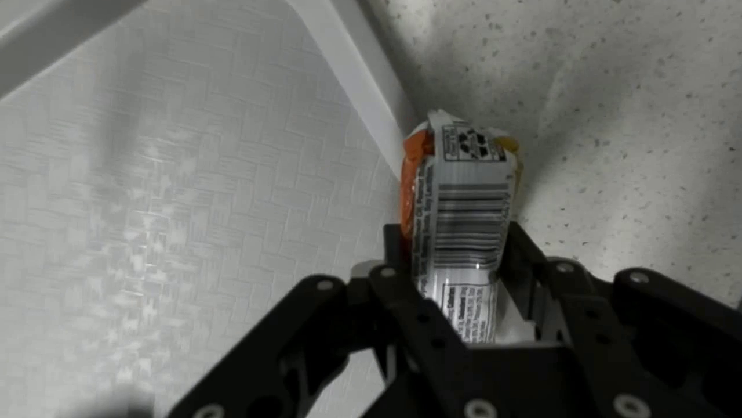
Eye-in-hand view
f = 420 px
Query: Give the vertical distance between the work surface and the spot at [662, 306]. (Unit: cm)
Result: 9.4
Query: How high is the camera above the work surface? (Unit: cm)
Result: 18.2
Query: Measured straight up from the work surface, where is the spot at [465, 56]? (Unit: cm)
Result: 0.0
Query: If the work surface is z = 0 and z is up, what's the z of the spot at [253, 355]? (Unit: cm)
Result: 10.5
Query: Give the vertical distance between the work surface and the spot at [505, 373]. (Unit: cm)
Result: 11.5
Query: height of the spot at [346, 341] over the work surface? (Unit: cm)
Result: 8.0
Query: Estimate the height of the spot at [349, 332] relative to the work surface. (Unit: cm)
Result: 8.0
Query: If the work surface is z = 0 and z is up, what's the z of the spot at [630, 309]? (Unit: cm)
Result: 8.7
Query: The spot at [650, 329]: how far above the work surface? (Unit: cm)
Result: 9.3
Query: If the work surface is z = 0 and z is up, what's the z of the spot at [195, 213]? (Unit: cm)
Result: 0.0
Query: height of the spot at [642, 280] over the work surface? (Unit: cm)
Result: 8.4
